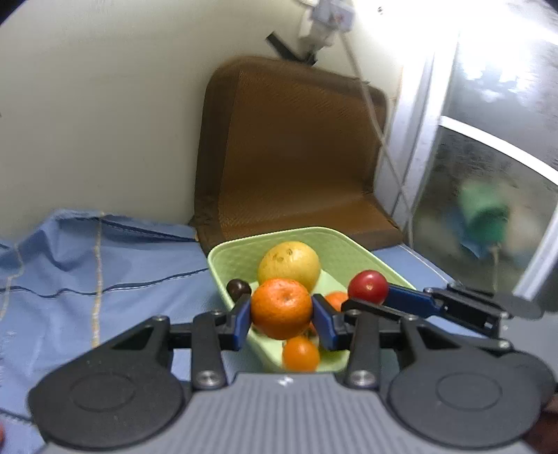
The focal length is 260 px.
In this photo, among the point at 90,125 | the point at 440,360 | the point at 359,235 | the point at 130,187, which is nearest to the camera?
the point at 440,360

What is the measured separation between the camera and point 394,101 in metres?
0.480

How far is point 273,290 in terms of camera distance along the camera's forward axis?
13.5 cm

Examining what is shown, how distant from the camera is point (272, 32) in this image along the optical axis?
29.3 centimetres

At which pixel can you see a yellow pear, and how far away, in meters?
(289, 261), 0.246 meters

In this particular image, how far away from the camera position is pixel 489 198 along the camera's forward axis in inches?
15.57

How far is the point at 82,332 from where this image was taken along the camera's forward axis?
0.609 feet

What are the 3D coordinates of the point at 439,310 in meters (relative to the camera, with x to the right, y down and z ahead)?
(0.117, 0.054, 0.167)

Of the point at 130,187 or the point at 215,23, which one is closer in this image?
the point at 215,23

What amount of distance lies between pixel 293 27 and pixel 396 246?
0.414 m

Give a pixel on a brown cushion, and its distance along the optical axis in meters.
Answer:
(293,153), 0.404 meters

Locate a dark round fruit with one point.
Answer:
(238,288)

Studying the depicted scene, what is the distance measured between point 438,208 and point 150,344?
59.1cm

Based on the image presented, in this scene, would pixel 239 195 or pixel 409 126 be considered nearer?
pixel 239 195

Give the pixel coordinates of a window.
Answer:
(488,174)

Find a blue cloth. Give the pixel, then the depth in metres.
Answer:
(104, 272), 0.261 metres

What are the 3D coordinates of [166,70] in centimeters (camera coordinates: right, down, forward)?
(-15.6, -22.2, 25.9)

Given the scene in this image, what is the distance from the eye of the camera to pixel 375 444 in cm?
3.8

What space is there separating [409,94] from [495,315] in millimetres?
502

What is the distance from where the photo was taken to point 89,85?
213 mm

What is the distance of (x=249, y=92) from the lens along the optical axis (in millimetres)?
310

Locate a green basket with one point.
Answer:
(240, 249)

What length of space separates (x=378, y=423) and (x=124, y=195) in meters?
0.392
